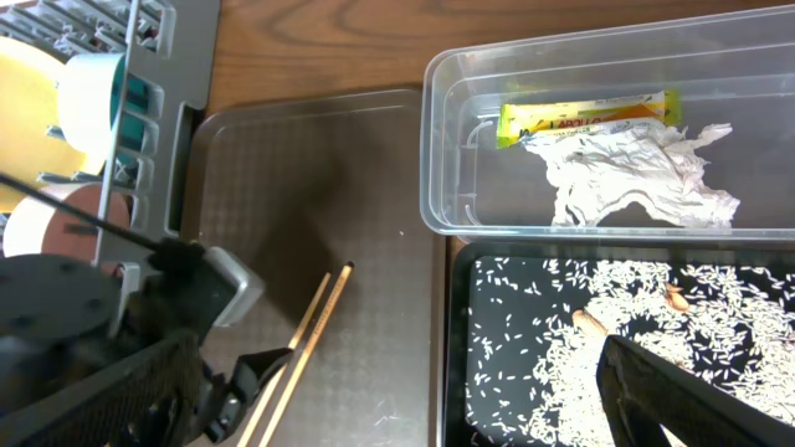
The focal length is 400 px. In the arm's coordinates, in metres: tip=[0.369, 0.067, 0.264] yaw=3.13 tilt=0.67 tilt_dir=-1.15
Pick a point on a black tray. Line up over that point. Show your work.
Black tray: pixel (772, 258)
Spot straight below the gripper: (493, 314)
Error right in the image ≈ 0.200 m
Error up in the image ≈ 0.043 m
Image right, in the arm's axes = (cos(yaw), sin(yaw)) = (cos(3.13), sin(3.13)) = (-1.000, 0.012)
Image up, in the arm's axes = (-sin(yaw), cos(yaw)) = (-0.012, -1.000)
Move = error right × image right + error up × image up = 0.200 × (-1.000, 0.012) + 0.043 × (-0.012, -1.000) = (-0.201, -0.041) m
Goal = tip + move = (0.369, 0.067) + (-0.201, -0.041) = (0.168, 0.026) m
Length of the move = √((-0.201)² + (-0.041)²) = 0.205 m
Already lined up (within 0.02 m)? 0.205 ≥ 0.02, so no
